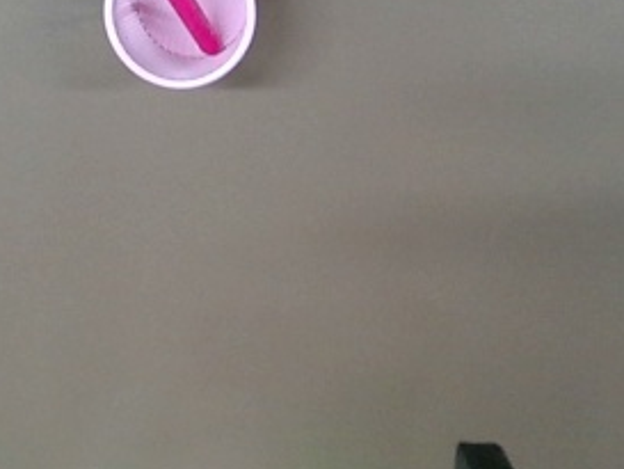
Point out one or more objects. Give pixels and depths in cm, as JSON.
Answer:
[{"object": "pink pen", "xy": [181, 10], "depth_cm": 54.4}]

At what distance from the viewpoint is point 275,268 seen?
2.200ft

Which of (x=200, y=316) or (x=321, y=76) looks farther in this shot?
(x=200, y=316)

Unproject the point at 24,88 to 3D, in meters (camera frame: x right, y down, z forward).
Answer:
(-0.208, -0.105, 0.619)

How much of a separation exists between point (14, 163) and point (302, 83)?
220 mm

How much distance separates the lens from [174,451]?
0.72 metres

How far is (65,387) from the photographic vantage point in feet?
2.29

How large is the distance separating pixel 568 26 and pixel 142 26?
0.971 feet

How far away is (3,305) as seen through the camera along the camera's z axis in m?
0.67

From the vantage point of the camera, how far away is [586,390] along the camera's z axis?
0.71 meters

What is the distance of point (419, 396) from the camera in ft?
2.33

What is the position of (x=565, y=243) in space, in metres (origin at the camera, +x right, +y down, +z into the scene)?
(0.187, 0.006, 0.673)

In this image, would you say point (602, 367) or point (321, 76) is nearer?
point (321, 76)

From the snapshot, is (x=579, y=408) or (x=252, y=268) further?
(x=579, y=408)

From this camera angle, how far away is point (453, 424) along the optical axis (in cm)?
71.8

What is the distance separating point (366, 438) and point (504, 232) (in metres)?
0.20

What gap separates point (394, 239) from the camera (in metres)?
0.67

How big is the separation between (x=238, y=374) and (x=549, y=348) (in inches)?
9.42
